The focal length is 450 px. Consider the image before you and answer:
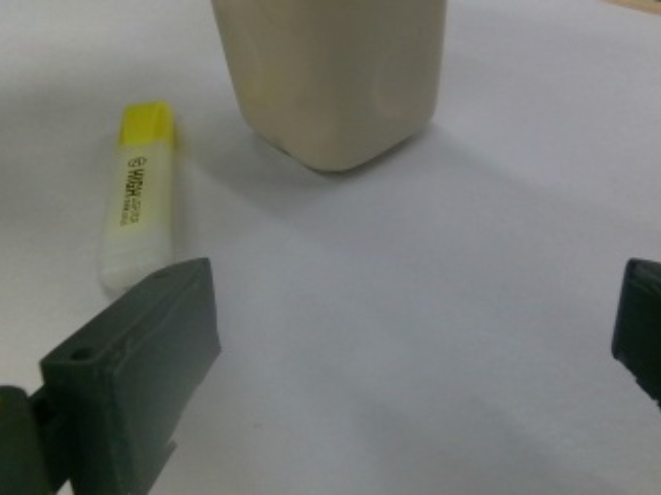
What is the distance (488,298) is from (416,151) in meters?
0.091

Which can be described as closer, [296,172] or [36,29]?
[296,172]

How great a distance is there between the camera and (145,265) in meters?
0.165

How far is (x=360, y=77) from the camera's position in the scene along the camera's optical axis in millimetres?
171

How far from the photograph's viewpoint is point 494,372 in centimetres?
13.5

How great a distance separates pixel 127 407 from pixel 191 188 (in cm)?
15.6

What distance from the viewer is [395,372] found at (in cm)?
13.8

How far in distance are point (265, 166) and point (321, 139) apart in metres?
0.042

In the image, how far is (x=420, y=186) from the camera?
19.8 cm

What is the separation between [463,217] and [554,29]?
21.3 centimetres

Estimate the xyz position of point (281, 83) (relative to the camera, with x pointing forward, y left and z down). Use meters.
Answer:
(0.179, 0.019, -0.065)

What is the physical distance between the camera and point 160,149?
0.695 ft

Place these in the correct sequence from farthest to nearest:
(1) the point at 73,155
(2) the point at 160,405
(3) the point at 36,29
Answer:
(3) the point at 36,29, (1) the point at 73,155, (2) the point at 160,405

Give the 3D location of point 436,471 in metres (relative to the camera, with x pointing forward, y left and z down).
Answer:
(0.117, -0.029, 0.060)

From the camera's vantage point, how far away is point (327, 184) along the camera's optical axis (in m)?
0.204

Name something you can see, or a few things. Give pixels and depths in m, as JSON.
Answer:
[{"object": "cup", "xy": [335, 71], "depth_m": 0.165}, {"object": "highlighter", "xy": [137, 194], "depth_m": 0.186}]

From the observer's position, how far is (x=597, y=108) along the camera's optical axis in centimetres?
23.1

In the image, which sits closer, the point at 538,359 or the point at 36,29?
the point at 538,359
